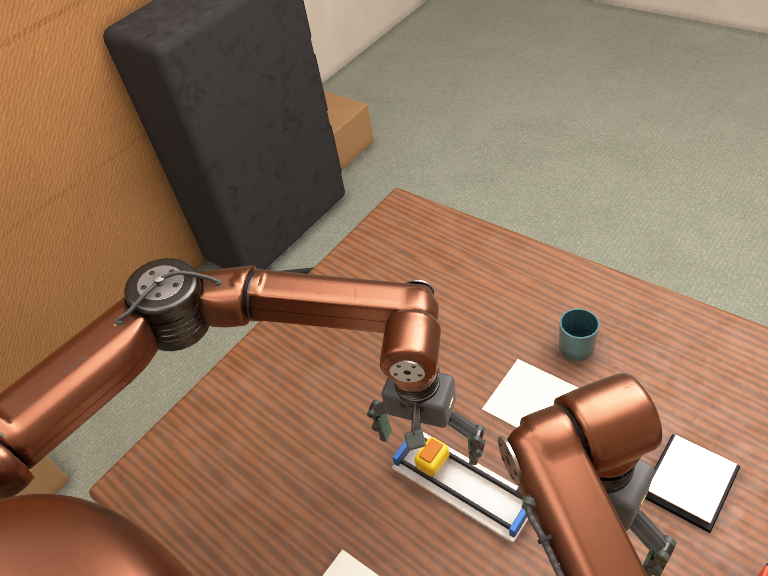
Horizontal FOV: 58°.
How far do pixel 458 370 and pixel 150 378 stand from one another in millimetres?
1455

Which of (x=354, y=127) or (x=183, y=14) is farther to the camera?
(x=354, y=127)

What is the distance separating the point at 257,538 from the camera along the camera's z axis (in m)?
1.141

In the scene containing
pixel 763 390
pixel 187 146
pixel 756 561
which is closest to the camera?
pixel 756 561

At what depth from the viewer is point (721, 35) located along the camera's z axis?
132.36 inches

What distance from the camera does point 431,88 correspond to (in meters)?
3.387

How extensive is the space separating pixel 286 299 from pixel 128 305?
209 millimetres

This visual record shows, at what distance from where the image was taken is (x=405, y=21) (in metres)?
3.875

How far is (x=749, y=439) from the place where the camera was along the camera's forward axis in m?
1.143

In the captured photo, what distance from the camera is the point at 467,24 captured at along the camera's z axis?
3.761m

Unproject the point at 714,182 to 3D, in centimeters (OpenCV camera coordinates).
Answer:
(128.0, -40.9, 268.4)

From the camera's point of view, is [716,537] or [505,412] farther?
[505,412]

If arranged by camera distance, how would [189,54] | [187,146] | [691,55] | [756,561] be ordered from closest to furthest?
[756,561] → [189,54] → [187,146] → [691,55]

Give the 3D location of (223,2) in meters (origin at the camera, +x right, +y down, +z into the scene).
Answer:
(-0.479, -0.853, 2.069)

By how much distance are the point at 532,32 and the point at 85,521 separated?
3.491 m

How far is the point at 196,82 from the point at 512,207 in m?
1.296

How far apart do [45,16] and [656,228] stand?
6.930 feet

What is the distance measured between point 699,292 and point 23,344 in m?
2.235

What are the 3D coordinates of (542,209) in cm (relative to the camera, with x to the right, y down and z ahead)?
(62.0, -30.7, 271.0)

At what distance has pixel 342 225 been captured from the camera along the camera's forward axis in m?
2.802

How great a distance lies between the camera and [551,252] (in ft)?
4.868

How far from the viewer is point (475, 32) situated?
3692mm

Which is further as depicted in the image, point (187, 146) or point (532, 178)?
point (532, 178)
